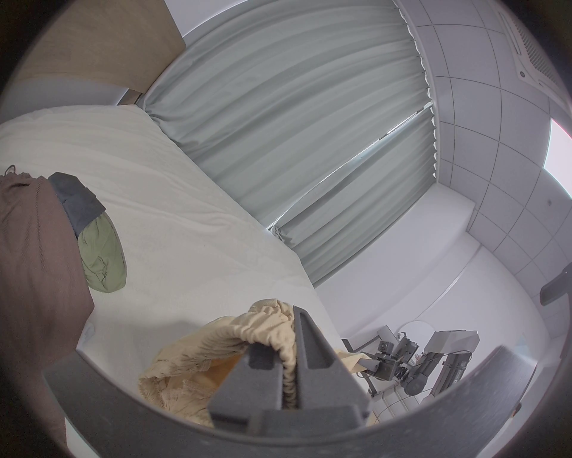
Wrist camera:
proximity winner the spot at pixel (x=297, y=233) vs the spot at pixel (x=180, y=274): The spot at pixel (x=180, y=274).
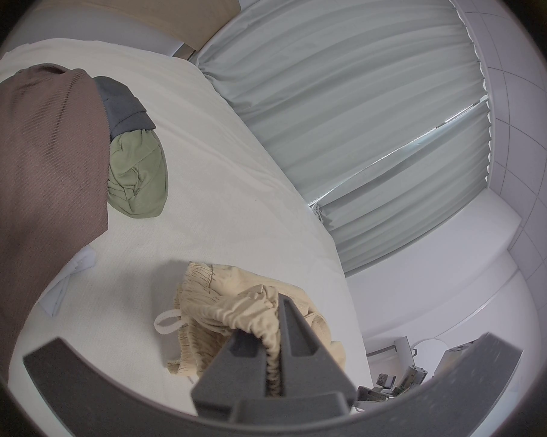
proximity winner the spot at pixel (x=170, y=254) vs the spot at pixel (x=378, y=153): The spot at pixel (x=170, y=254).
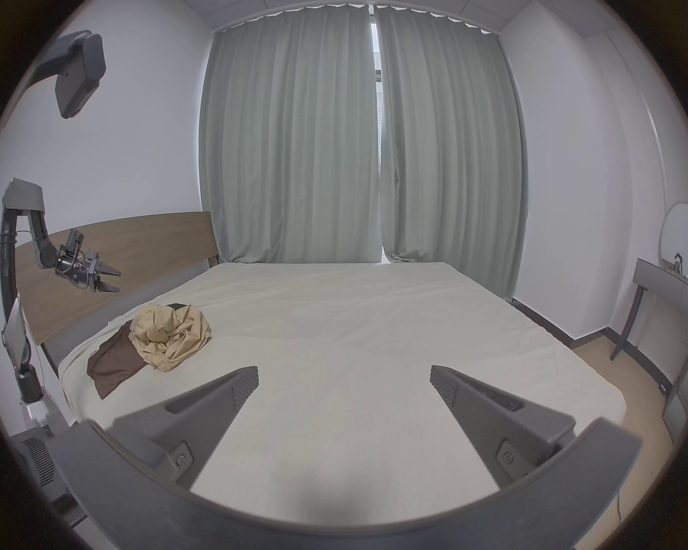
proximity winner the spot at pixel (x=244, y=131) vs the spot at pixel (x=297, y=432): The spot at pixel (x=297, y=432).
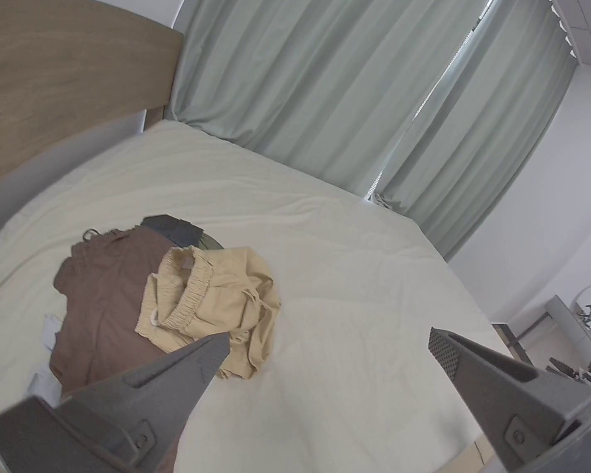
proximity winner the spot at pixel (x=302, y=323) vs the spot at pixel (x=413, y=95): The spot at pixel (x=302, y=323).
